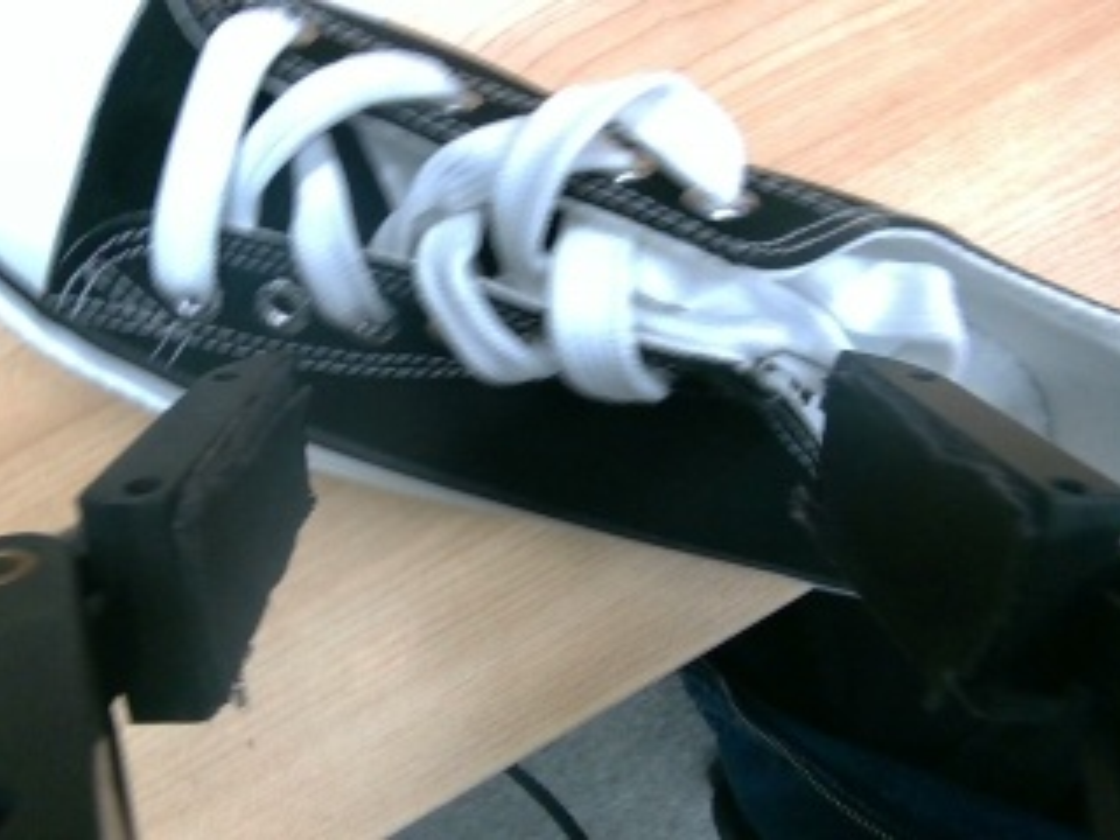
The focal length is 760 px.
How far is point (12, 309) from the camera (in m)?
0.15
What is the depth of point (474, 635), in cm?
17.9
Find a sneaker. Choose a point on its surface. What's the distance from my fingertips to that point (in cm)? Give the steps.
Where the fingertips would meet: pixel (545, 387), depth ≈ 10.8 cm
Sneaker: pixel (215, 183), depth ≈ 13.3 cm
Ahead = object depth - fingertip depth = 13.3 - 10.8 = 2.5 cm
Right of the fingertips ≈ -5.7 cm
Down from the fingertips ≈ -3.7 cm
Total distance = √(ahead² + right² + down²) = √(2.5² + (-5.7)² + (-3.7)²) = 7.2 cm
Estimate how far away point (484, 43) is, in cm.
17.6
